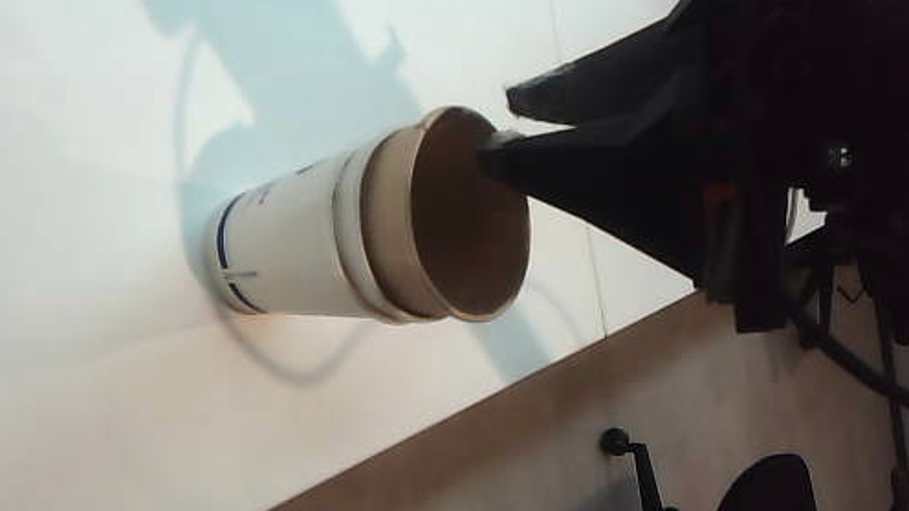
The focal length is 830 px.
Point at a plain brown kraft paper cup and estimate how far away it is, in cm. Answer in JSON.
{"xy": [446, 229], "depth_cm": 32.6}
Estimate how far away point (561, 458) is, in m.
1.962
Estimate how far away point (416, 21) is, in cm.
47.2
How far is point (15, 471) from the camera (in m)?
0.282
